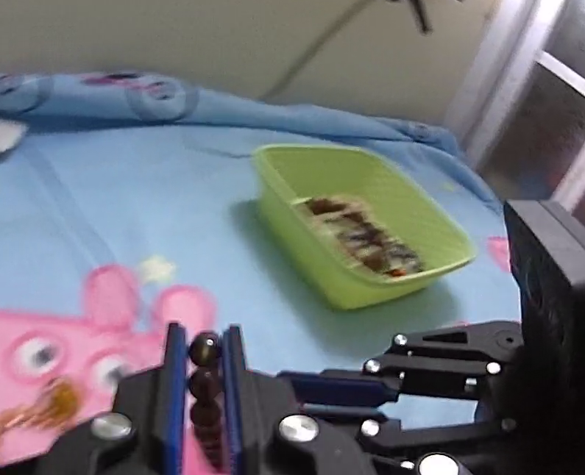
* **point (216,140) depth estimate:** 0.461 m
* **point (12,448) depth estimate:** 0.172 m
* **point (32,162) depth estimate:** 0.333 m
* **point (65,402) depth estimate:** 0.203 m
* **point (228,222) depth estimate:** 0.377 m
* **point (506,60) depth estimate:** 0.697 m
